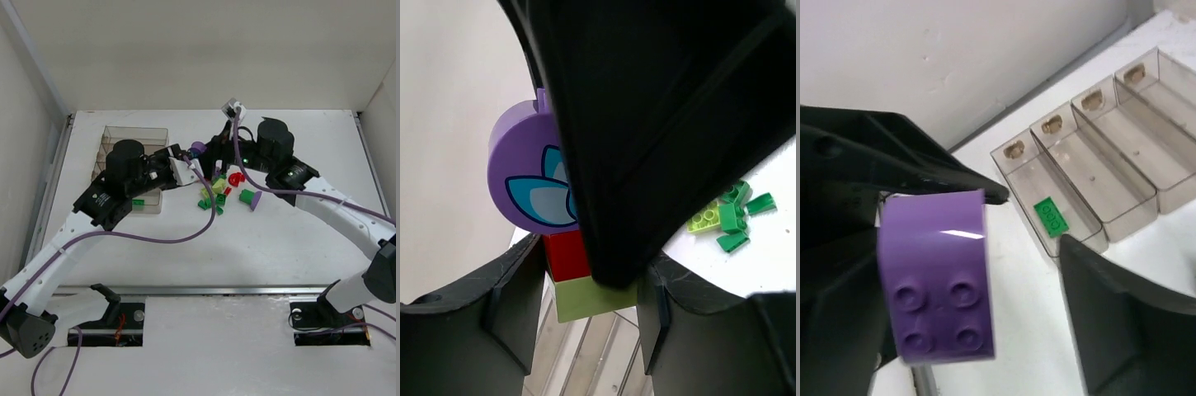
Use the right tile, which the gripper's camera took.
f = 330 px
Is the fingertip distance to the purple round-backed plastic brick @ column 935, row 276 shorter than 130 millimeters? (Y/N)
Y
